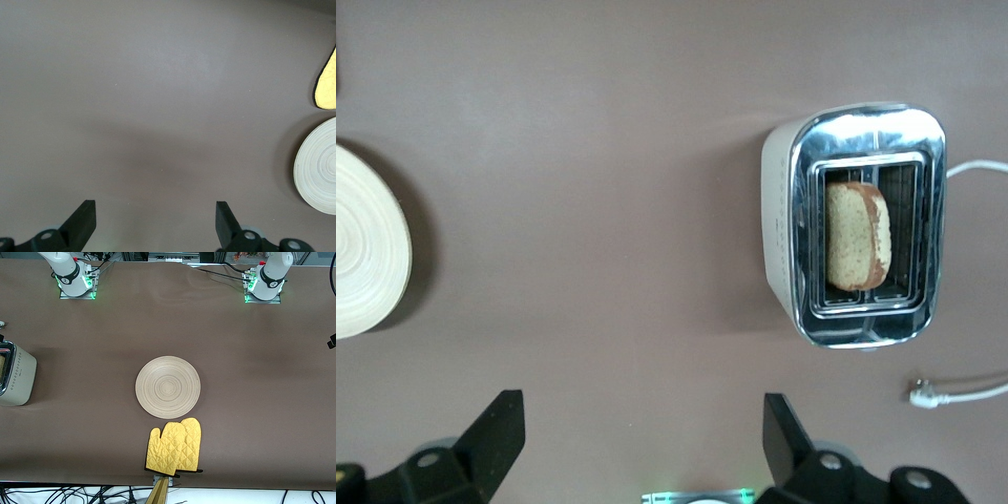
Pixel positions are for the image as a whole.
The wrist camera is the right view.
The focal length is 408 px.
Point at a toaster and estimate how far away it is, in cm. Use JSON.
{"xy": [861, 137], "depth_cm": 37.9}
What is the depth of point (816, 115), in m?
0.386
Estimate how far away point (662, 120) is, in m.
0.555
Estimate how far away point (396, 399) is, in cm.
66.9
